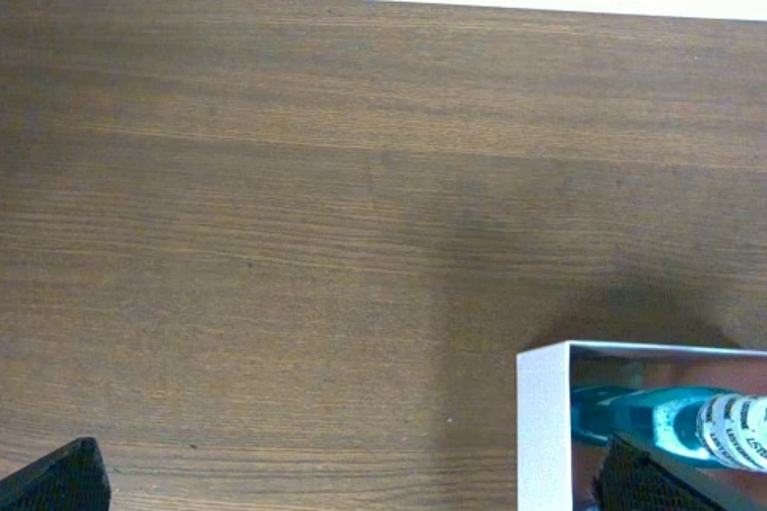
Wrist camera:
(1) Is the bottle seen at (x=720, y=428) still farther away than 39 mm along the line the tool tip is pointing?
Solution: yes
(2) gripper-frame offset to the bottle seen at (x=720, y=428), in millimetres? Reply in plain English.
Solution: In the end effector's own frame, reaching the bottle seen at (x=720, y=428) takes a move of 158 mm right, 81 mm down and 98 mm forward.
